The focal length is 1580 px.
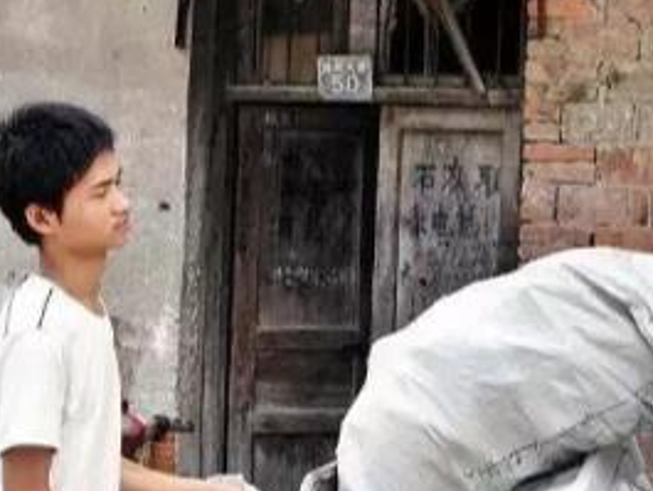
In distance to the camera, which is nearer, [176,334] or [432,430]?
[432,430]

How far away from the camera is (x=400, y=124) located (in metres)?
6.63

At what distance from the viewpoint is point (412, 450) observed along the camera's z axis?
4.12m

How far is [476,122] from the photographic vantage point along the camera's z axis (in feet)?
21.3

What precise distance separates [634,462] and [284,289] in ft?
9.10

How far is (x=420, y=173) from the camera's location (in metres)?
6.61

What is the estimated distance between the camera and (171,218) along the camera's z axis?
275 inches

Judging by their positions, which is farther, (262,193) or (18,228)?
(262,193)

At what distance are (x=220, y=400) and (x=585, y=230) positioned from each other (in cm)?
195

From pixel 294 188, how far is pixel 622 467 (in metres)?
2.90

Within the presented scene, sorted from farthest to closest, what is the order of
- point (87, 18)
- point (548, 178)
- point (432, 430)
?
point (87, 18), point (548, 178), point (432, 430)

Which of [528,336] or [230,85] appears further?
[230,85]

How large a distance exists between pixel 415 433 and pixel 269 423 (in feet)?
9.69

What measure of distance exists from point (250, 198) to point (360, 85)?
78cm

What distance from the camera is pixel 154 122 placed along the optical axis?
702 centimetres

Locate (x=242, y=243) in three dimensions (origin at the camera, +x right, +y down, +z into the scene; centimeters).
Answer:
(-37, -1, 705)

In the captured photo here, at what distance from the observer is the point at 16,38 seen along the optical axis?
24.3 ft

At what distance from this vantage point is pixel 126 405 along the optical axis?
658 centimetres

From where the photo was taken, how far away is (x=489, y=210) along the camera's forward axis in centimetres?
650

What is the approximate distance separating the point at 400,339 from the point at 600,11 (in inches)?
88.7

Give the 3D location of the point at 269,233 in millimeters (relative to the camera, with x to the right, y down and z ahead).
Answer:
(-250, -54, 7007)

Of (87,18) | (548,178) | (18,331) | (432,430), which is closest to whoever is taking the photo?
(18,331)

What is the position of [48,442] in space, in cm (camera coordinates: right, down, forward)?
(-51, 36, 292)
